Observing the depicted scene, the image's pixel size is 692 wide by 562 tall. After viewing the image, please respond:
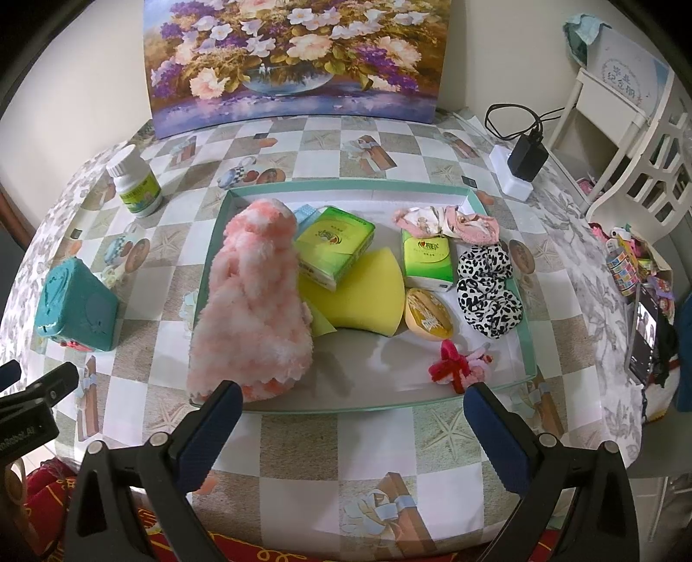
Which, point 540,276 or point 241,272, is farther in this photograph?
point 540,276

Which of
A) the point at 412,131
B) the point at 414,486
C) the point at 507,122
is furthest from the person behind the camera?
the point at 507,122

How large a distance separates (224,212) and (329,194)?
0.12m

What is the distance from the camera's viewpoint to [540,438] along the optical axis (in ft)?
0.20

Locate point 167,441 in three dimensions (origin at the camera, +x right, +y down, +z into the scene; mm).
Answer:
(-58, 43, 61)

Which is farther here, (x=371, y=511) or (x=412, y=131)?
(x=412, y=131)

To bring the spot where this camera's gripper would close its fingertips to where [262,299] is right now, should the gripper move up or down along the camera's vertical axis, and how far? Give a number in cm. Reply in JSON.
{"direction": "up", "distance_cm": 4.0}

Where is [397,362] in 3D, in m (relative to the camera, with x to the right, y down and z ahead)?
(0.039, 0.048, 0.217)

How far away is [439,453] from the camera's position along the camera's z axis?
0.606 feet

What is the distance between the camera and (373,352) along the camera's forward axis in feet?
0.72

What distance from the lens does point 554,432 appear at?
0.19 metres

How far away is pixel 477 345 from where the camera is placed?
8.93 inches

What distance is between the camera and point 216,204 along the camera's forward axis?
0.29 meters

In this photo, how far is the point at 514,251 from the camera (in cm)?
28.6

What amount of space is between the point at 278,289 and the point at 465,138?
0.46m

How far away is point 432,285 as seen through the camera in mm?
236

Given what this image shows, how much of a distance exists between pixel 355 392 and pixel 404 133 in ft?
1.35

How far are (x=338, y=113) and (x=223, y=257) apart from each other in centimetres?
41.3

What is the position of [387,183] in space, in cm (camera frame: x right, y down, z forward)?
(4.2, -13.8, 27.9)

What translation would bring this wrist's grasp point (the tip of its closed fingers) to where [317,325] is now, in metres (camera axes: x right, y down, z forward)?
(-0.025, -0.022, 0.058)

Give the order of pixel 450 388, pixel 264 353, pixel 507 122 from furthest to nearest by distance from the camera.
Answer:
pixel 507 122 → pixel 450 388 → pixel 264 353

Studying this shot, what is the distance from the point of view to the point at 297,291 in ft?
0.61

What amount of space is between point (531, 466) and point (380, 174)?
347 mm

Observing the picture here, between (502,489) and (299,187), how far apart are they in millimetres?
368

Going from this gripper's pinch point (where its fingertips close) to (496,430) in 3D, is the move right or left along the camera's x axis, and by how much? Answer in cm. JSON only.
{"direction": "right", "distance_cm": 5.0}

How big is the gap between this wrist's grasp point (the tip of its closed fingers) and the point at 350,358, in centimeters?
8.8

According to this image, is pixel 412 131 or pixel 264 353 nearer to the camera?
pixel 264 353
